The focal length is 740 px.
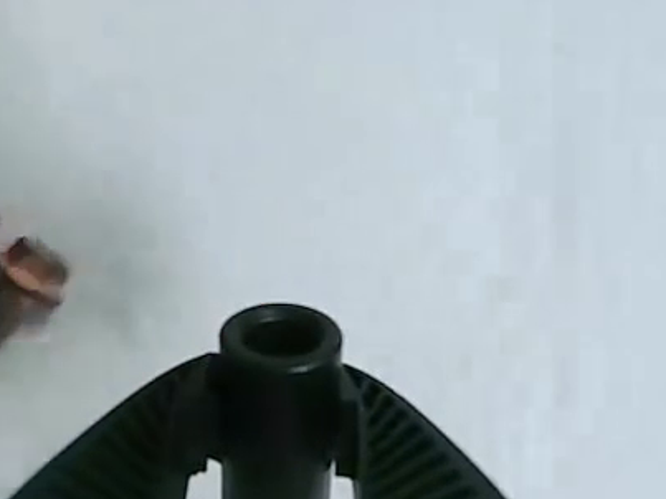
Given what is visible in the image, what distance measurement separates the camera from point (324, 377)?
0.121 metres

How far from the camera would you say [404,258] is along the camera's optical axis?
19.4 centimetres

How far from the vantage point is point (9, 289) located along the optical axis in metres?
0.180

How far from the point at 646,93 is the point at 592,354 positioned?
0.233 feet

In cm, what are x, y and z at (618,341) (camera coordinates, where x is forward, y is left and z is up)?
(19.8, -7.5, -2.4)

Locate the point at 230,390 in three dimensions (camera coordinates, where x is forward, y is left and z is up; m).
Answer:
(0.121, 0.017, -0.023)

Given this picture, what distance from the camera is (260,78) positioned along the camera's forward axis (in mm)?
194

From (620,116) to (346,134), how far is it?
0.240ft

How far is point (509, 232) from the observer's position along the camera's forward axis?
0.198 metres

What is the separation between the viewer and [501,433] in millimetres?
194

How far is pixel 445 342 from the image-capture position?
19.4cm

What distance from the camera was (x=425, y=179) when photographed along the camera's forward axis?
197 millimetres

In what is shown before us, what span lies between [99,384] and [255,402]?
81 millimetres

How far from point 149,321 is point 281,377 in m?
0.080
